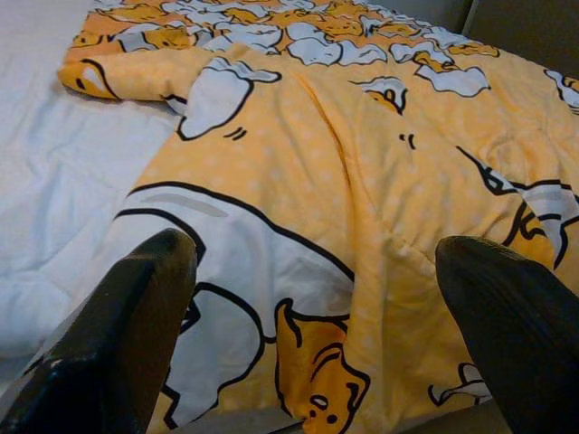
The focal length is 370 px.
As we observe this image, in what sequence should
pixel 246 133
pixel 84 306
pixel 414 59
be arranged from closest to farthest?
pixel 84 306 < pixel 246 133 < pixel 414 59

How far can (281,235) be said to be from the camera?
1.000 ft

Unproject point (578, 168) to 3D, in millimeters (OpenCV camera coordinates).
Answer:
(332, -53, 419)

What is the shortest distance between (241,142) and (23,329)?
0.735 feet

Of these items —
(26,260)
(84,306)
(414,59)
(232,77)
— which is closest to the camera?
(84,306)

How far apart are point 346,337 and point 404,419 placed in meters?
0.21

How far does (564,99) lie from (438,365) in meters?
0.46

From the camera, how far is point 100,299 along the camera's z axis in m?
0.07

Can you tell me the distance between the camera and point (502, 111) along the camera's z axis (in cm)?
48.4

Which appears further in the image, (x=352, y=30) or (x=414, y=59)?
(x=352, y=30)

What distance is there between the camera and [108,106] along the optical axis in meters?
0.43

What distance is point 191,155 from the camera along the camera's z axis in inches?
13.18

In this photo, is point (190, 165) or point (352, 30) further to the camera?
point (352, 30)

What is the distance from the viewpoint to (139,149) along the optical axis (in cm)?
36.3

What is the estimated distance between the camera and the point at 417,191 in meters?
0.34

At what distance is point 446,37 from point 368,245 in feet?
2.25

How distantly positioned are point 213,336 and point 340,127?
0.760ft

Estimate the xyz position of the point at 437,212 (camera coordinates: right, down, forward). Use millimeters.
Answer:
(134, -2, 332)

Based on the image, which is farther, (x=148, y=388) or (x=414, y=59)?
(x=414, y=59)

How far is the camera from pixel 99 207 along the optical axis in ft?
1.01

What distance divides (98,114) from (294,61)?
1.018 feet

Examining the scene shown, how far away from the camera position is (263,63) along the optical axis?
47.3 centimetres

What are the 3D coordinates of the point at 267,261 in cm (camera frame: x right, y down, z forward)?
(-1.8, 3.9, 29.7)
